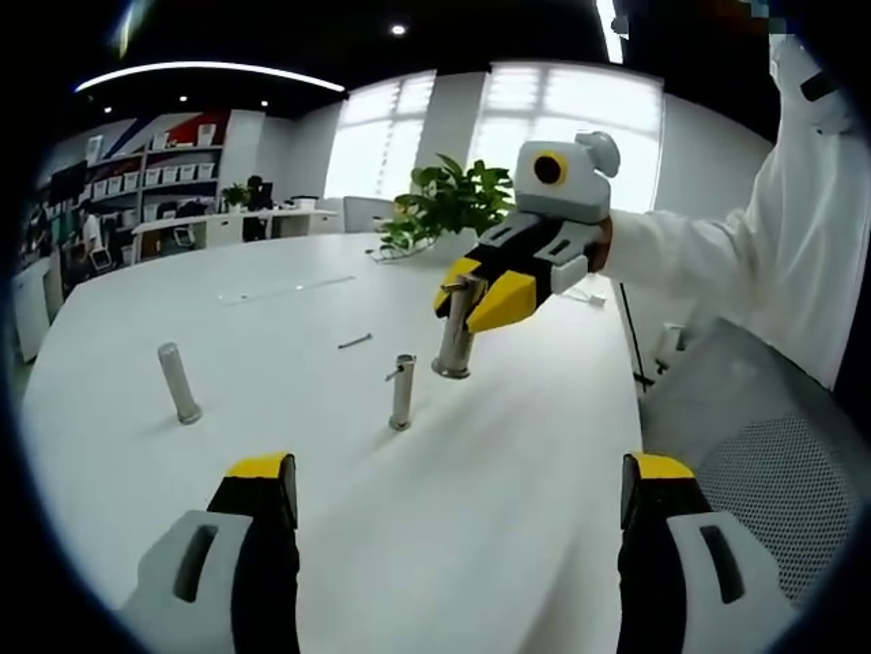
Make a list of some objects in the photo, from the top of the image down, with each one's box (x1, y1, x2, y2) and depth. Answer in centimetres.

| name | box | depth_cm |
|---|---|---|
| green potted plant | [381, 154, 513, 255] | 82.4 |
| green potted plant | [220, 183, 249, 211] | 232.2 |
| white desk | [132, 208, 338, 264] | 200.0 |
| metal pin | [385, 354, 416, 431] | 20.2 |

